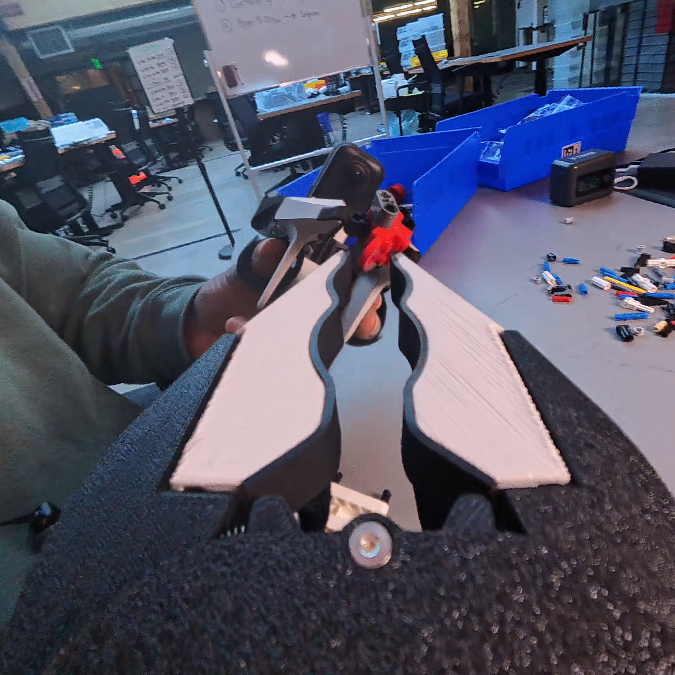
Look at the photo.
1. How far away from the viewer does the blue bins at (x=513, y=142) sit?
0.54m
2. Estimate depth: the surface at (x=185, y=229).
3.46m
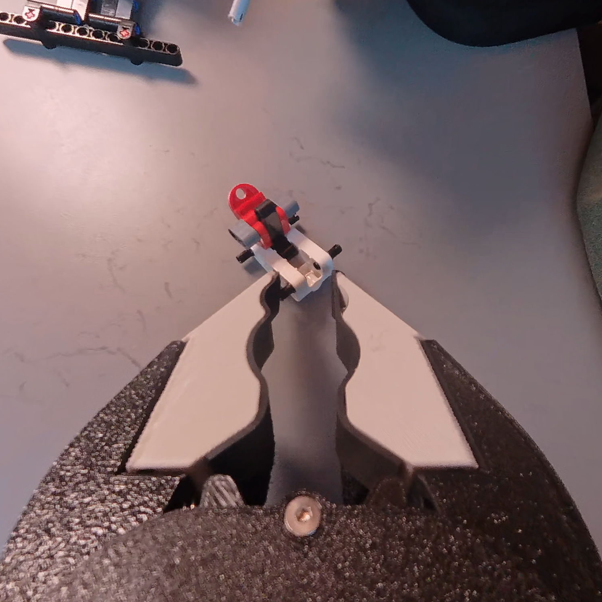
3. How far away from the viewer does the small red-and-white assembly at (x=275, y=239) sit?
0.16m
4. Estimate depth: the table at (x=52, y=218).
0.17m
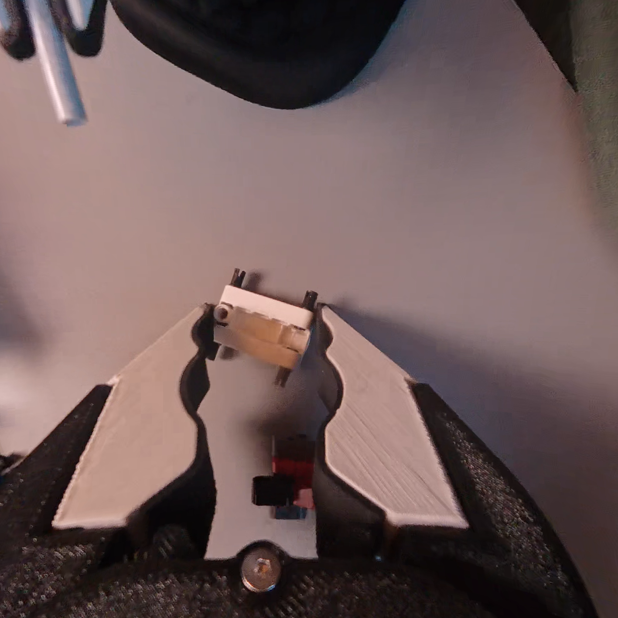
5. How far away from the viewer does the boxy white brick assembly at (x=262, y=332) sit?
0.14m
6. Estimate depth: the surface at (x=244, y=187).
0.16m
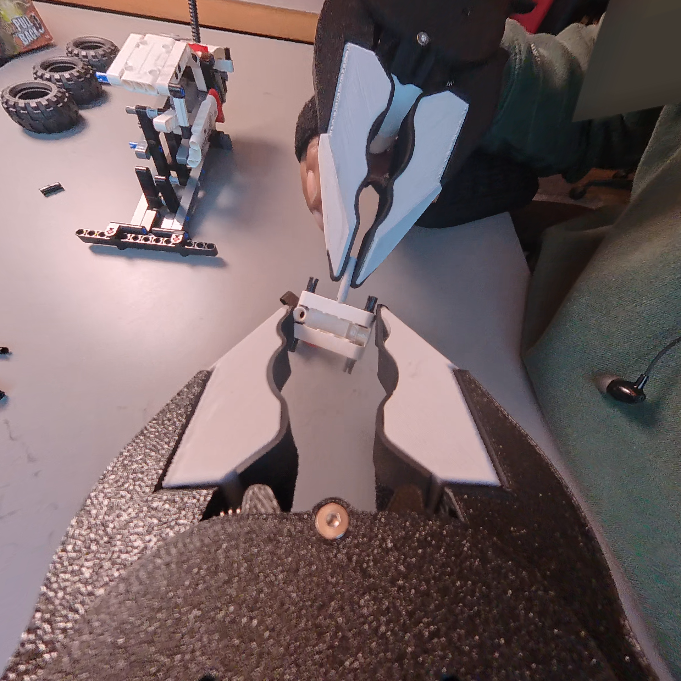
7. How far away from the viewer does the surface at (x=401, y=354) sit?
0.10m
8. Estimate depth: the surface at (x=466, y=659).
0.04m
